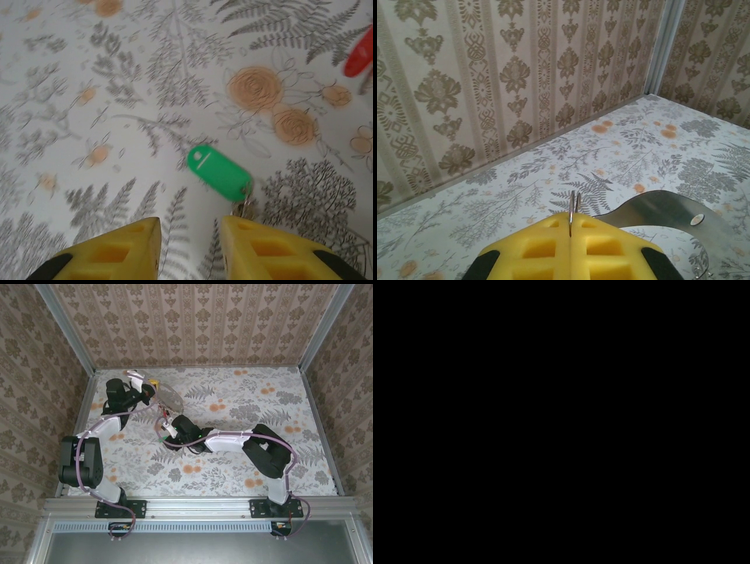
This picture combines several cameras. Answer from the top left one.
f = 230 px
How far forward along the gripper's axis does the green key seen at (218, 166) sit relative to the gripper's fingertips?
6.1 centimeters forward.
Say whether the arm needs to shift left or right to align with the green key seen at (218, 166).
right
